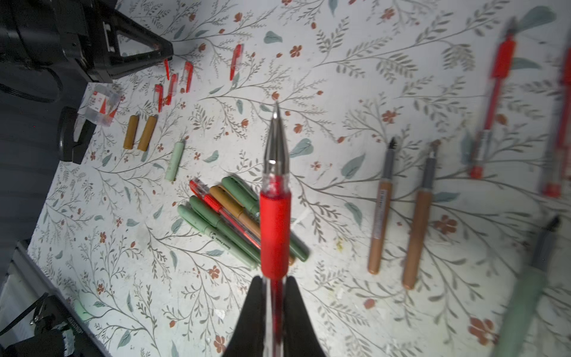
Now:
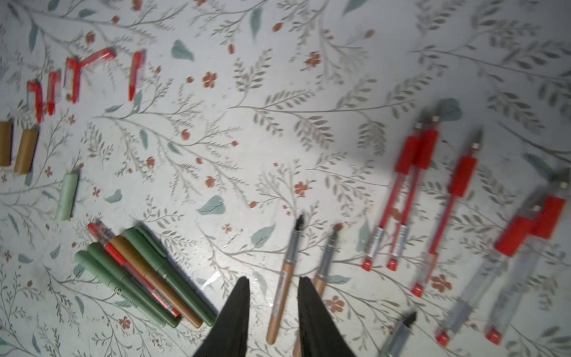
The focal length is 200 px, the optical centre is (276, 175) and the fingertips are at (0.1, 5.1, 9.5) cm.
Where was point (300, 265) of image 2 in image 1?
[397, 189]
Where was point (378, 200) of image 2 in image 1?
[477, 111]
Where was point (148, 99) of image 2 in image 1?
[244, 77]
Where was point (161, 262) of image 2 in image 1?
[253, 203]
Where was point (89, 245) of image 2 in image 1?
[188, 200]
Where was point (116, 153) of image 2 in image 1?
[216, 122]
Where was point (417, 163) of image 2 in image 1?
[515, 68]
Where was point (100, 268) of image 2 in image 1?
[197, 216]
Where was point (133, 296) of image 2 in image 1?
[226, 239]
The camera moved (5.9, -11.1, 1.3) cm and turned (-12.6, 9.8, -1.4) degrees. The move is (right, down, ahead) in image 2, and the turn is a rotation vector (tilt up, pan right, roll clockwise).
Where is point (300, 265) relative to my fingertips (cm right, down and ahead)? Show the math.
Same point in image 1: (397, 189)
Lens distortion: small
Corrected for the turn = (397, 189) rotated by (12.6, -9.8, 1.4) degrees = (355, 148)
Shift in y = 148 - 265 = -117 px
Pixels from centre = 148 - 175 = -27 px
Depth = (focal length * move down - pixels from centre * move ahead) / shift = (200 * (-11.1) - (-27) * 1.3) / (-117) = (-2220 - (-35.1)) / (-117) = -2184.9 / (-117) = 18.7 cm
Right of the camera: about 2.2 cm
Down from the camera: about 7.8 cm
Offset = (right, down, depth) - fingertips = (2.2, 7.8, 18.7) - (0.1, 5.1, 9.5) = (2.1, 2.7, 9.2) cm
Between the fingers? no
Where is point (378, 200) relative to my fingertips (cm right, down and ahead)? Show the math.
Same point in image 1: (477, 111)
Lens distortion: small
Corrected for the turn = (477, 111) rotated by (12.6, -9.8, 1.4) degrees = (433, 76)
Shift in y = 76 - 200 = -124 px
Pixels from centre = 76 - 175 = -99 px
Depth = (focal length * move down - pixels from centre * move ahead) / shift = (200 * (-11.1) - (-99) * 1.3) / (-124) = (-2220 - (-128.7)) / (-124) = -2091.3 / (-124) = 16.9 cm
Right of the camera = (x - centre x) * depth / focal length = (378 - 276) * 16.9 / 200 = 8.6 cm
Down from the camera = (y - centre y) * depth / focal length = (200 - 175) * 16.9 / 200 = 2.1 cm
Offset = (right, down, depth) - fingertips = (8.6, 2.1, 16.9) - (0.1, 5.1, 9.5) = (8.5, -3.0, 7.4) cm
Between the fingers? no
